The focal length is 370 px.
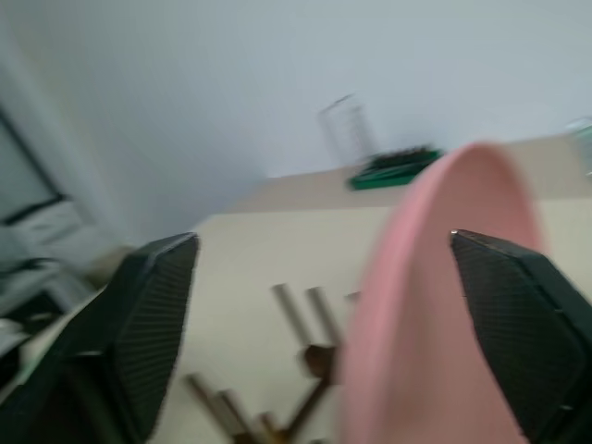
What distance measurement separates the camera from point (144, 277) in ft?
0.221

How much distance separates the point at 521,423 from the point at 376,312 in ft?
0.121

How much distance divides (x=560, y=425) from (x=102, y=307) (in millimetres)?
82

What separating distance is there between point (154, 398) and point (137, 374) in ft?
0.033

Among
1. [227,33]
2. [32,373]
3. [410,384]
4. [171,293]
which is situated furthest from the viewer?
[227,33]

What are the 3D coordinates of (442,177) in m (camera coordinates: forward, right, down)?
(0.118, 0.049, -0.014)

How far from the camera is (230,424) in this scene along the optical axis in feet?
0.874

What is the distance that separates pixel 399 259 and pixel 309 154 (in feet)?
2.557

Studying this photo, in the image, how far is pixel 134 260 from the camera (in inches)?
2.86

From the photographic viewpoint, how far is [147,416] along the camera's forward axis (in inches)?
2.65

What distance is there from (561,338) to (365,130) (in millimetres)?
730

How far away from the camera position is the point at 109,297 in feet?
0.211

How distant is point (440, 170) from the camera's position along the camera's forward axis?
0.386ft

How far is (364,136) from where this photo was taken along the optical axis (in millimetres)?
759

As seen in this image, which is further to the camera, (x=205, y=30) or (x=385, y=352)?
(x=205, y=30)

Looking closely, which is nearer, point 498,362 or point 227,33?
point 498,362

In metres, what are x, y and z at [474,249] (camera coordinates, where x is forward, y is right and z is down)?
(0.088, 0.044, 0.007)

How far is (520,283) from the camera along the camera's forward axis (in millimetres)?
70

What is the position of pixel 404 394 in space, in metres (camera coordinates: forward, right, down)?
(0.107, 0.034, 0.051)

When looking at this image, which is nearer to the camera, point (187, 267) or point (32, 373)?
point (32, 373)

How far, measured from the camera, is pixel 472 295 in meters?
0.089

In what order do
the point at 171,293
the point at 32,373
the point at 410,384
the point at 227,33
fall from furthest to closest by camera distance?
the point at 227,33, the point at 410,384, the point at 171,293, the point at 32,373
